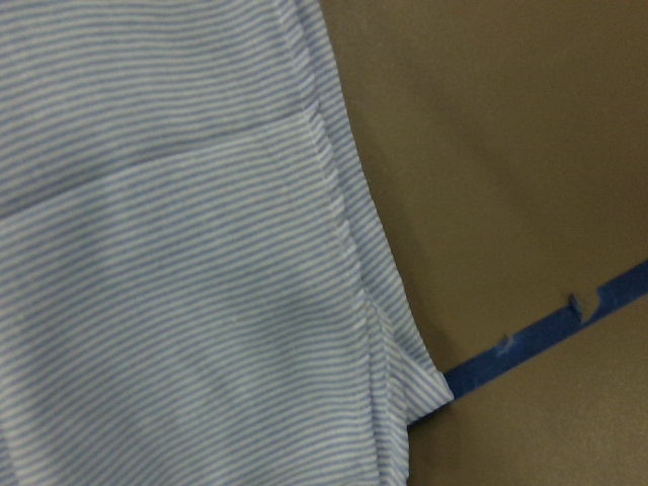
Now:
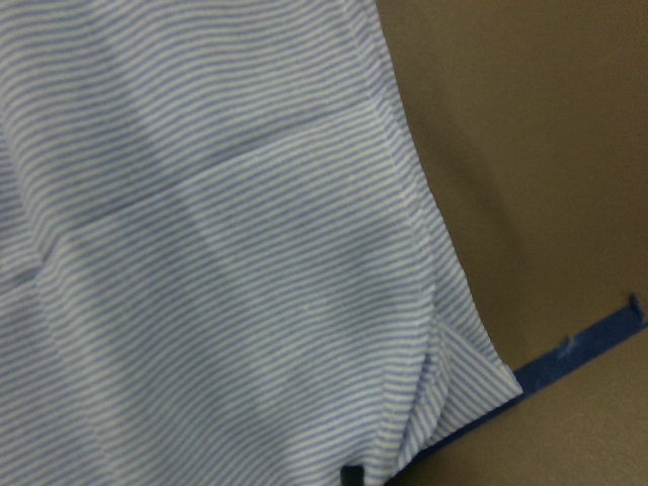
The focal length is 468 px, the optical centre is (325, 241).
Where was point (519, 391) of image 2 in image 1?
[450, 397]
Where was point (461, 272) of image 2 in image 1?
[398, 280]
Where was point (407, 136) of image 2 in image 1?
[348, 143]
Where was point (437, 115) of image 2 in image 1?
[381, 123]
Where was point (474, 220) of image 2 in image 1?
[415, 227]
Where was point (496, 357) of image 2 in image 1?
[431, 364]
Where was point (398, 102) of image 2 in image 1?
[340, 109]
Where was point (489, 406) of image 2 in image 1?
[422, 410]
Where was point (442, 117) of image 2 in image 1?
[386, 125]
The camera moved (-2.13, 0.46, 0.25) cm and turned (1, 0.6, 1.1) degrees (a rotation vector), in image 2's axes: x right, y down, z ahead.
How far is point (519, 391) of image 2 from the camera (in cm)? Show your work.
Same point in image 1: (450, 397)
Lens distortion: small
With the camera's turn undone = (450, 397) rotated by (-1, -0.6, -1.1) degrees = (449, 403)
Shift in x = 449 − 519 = -70 px
Pixels from centre = 449 − 325 = 124 px
Depth = (focal length × move right − pixels from centre × move ahead) ÷ shift = (468 × (-2.13) − 124 × 0.25) ÷ (-70) = (-996.84 − 31) ÷ (-70) = -1027.84 ÷ (-70) = 14.7 cm
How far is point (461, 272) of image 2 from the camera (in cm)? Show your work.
Same point in image 1: (398, 280)
Lens distortion: small
With the camera's turn undone = (398, 280) rotated by (-1, -0.6, -1.1) degrees = (394, 287)
Shift in x = 394 − 461 = -67 px
Pixels from centre = 394 − 325 = 69 px
Depth = (focal length × move right − pixels from centre × move ahead) ÷ shift = (468 × (-2.13) − 69 × 0.25) ÷ (-67) = (-996.84 − 17.25) ÷ (-67) = -1014.09 ÷ (-67) = 15.1 cm
